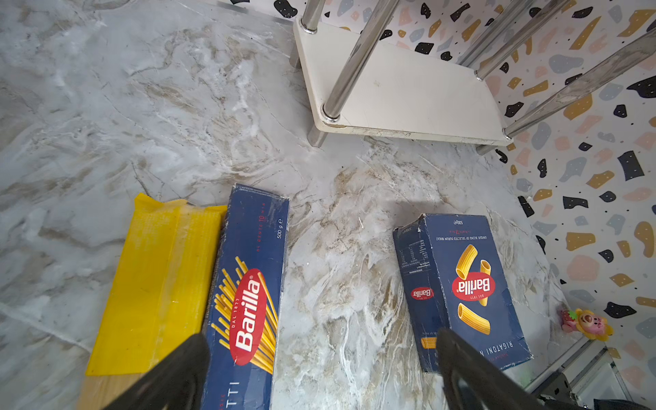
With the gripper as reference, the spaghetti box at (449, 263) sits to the right.
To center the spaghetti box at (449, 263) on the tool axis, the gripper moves 17 cm to the right and 11 cm down.
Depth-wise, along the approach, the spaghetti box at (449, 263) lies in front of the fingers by 19 cm.
